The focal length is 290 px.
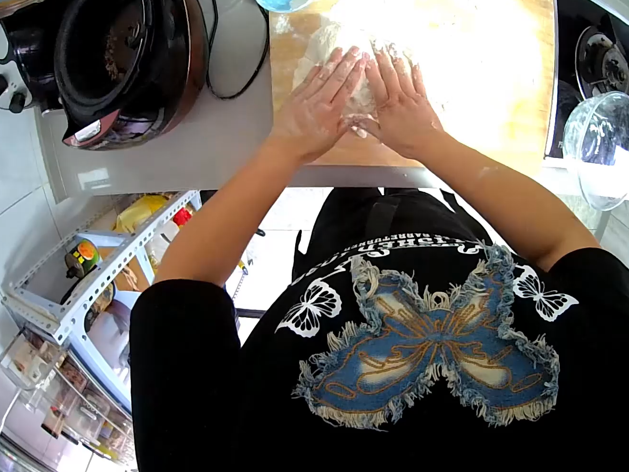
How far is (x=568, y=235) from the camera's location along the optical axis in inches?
8.74

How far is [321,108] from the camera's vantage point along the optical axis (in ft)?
1.213

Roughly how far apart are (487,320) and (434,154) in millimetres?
249

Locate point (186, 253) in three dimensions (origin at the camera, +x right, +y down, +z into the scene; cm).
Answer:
(-15.8, 2.3, 33.9)

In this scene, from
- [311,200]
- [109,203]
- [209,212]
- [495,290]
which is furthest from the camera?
[311,200]

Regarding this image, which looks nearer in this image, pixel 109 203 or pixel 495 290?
pixel 495 290

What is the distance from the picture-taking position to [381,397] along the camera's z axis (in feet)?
0.525

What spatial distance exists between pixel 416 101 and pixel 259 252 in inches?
53.84

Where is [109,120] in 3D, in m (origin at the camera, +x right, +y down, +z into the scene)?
(-0.279, -0.149, 0.300)

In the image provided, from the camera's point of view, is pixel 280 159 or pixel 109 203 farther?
pixel 109 203

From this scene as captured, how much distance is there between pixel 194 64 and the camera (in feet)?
1.242

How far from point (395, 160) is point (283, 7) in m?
0.357

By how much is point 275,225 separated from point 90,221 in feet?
3.036

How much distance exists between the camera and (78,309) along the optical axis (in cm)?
43.4

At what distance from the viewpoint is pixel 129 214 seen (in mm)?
737

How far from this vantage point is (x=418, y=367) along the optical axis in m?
0.165

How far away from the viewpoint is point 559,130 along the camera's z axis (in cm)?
45.1

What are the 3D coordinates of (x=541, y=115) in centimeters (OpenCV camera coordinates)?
(47.0, -24.5, 43.3)

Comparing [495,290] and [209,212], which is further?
[209,212]

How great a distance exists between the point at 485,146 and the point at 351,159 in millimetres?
271

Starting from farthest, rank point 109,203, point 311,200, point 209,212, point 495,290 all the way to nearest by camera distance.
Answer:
point 311,200 → point 109,203 → point 209,212 → point 495,290

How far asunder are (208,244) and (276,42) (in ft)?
1.221

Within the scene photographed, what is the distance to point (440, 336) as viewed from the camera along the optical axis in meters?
0.170
